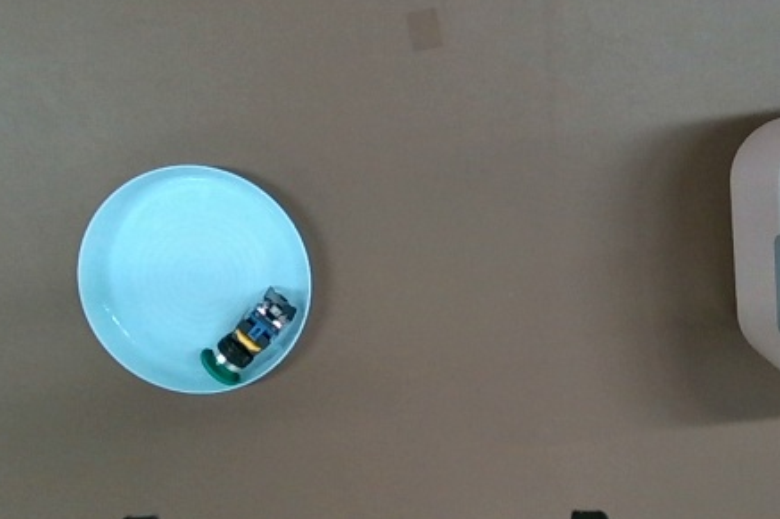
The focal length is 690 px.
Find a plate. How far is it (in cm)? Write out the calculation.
Location: (184, 248)
Opposite edges: (79, 280), (311, 280)
Span in pixels = 311 − 79 = 232 px
Physical span ≈ 18.6 cm
Distance from the camera = focal length × physical span ÷ span in pixels = 690 × 18.6 ÷ 232 = 55.3 cm
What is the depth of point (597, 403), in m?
0.58
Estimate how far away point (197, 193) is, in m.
0.55
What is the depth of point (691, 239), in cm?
56.0
